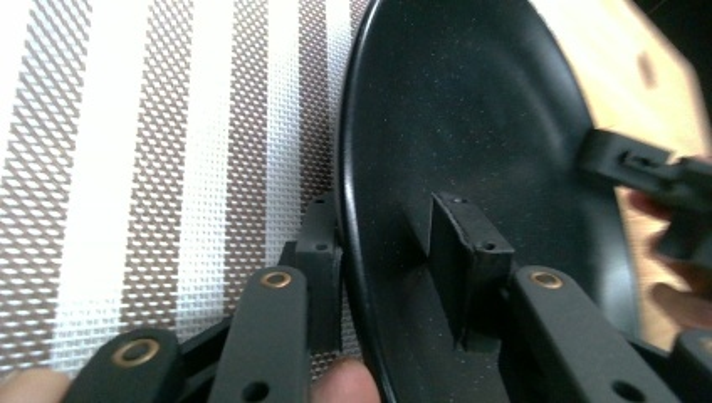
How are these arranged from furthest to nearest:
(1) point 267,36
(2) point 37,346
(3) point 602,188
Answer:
(3) point 602,188 → (1) point 267,36 → (2) point 37,346

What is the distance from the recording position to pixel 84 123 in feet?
0.276

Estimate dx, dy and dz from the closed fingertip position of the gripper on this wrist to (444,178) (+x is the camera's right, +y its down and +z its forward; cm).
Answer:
(2.5, -1.6, 2.8)

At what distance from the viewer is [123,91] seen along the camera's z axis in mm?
90

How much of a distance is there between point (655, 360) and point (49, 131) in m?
0.129

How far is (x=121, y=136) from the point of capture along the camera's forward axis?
0.088 m

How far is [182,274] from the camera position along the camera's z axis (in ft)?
0.297

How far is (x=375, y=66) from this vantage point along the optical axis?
94mm

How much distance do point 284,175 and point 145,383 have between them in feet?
0.235

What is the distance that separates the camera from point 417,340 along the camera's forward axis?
0.315 ft

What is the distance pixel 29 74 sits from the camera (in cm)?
8.0

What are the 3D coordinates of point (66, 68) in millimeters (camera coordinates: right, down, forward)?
(-67, -31, 84)

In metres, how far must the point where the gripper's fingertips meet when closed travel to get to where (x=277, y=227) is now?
0.033

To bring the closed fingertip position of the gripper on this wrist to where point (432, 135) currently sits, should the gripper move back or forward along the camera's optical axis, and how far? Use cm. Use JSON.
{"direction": "forward", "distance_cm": 2.5}

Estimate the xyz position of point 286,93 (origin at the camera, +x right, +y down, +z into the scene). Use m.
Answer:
(-0.023, -0.035, 0.118)

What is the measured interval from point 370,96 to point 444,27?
0.072 metres

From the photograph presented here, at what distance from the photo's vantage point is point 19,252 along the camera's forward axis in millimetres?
73

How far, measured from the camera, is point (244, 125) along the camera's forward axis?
0.353 feet

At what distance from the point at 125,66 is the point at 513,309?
4.19 inches

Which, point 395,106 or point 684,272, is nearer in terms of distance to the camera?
point 395,106

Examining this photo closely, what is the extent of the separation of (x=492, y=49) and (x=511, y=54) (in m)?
0.015

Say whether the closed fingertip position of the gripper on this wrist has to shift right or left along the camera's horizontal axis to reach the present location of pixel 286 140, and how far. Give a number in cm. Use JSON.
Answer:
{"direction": "left", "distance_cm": 3.2}

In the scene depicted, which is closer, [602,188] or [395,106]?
[395,106]

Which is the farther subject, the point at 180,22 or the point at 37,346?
the point at 180,22

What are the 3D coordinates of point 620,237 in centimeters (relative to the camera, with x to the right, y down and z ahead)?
(14.8, 2.0, 20.3)

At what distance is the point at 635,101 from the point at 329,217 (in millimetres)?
411

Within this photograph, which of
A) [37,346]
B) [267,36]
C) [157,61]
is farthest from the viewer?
[267,36]
